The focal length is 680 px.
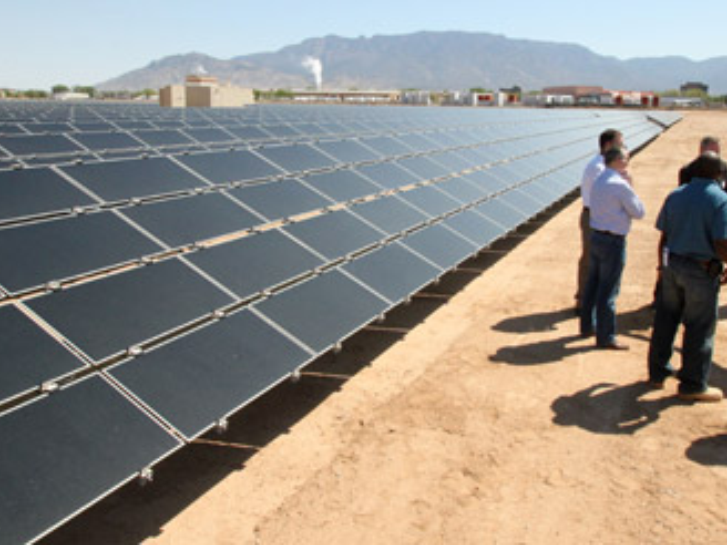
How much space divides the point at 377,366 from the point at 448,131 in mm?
17463

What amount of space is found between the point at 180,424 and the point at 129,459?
1.70 ft

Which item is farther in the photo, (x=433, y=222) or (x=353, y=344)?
(x=433, y=222)

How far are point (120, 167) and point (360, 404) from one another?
15.6 feet

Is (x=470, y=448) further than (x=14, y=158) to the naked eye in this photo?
No

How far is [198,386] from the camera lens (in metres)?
5.49

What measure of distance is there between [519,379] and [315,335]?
260 cm

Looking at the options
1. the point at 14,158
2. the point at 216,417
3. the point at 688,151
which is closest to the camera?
the point at 216,417

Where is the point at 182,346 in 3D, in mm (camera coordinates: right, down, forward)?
(-1520, 627, 5788)

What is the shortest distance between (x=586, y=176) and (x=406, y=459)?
5.47 meters

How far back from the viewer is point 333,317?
7.41 meters

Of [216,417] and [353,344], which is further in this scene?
[353,344]

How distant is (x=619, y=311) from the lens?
420 inches

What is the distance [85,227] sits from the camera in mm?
6800

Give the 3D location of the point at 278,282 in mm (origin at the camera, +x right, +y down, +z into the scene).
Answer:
(-929, 110, 7485)

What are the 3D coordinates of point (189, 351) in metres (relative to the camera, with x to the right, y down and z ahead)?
(-1.46, 0.66, 5.79)

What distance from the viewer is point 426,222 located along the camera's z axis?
1142cm

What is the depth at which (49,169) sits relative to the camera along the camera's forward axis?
26.6ft

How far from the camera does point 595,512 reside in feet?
18.0

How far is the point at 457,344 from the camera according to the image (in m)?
9.11

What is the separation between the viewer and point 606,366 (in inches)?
330

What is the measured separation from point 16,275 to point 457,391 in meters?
4.59

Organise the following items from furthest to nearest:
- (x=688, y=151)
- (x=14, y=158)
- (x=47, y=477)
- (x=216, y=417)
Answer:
(x=688, y=151) → (x=14, y=158) → (x=216, y=417) → (x=47, y=477)
